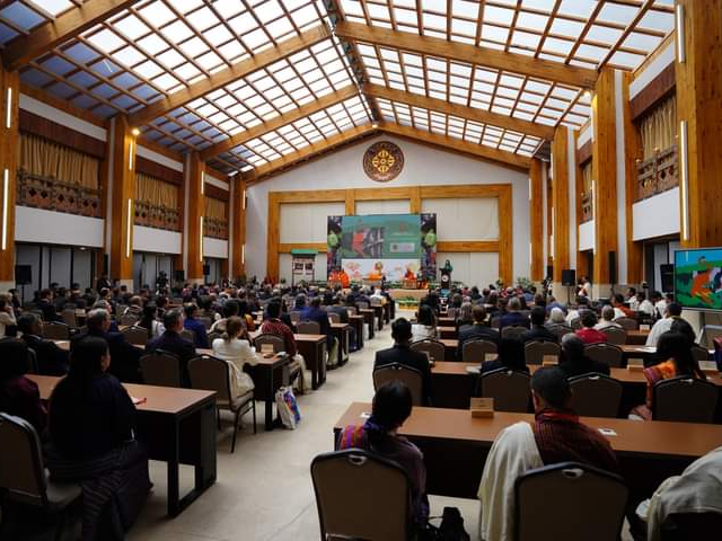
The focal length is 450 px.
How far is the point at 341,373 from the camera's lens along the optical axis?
6666mm

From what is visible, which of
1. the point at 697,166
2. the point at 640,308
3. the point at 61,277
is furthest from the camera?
the point at 61,277

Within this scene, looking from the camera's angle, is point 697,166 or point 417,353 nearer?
point 417,353

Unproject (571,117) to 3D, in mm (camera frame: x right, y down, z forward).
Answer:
(6595, -4785, 13803)

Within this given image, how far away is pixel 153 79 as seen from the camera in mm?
13019

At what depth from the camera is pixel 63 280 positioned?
13300mm

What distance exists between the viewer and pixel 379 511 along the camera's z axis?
1697 mm

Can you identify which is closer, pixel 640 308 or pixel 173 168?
pixel 640 308

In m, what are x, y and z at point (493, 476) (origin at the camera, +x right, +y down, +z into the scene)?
(0.51, 0.78, 1.69)

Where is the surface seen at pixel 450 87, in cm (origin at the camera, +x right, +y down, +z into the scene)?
(292, -595, 1441)

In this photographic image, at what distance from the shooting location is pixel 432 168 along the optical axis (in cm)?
2122

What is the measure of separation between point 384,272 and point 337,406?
15.9 meters

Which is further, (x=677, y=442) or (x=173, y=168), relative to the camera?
(x=173, y=168)

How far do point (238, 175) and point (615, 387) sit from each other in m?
21.6

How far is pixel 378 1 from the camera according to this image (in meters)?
11.1

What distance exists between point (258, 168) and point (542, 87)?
14.0 m

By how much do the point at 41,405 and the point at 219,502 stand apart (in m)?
1.20

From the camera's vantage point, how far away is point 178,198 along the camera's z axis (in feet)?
59.7

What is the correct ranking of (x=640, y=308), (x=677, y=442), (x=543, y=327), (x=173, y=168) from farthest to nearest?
(x=173, y=168) → (x=640, y=308) → (x=543, y=327) → (x=677, y=442)

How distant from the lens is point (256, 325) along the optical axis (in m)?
6.82

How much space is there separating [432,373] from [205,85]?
506 inches

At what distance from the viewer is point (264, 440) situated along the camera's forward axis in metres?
3.99

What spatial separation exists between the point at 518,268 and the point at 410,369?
1822 centimetres
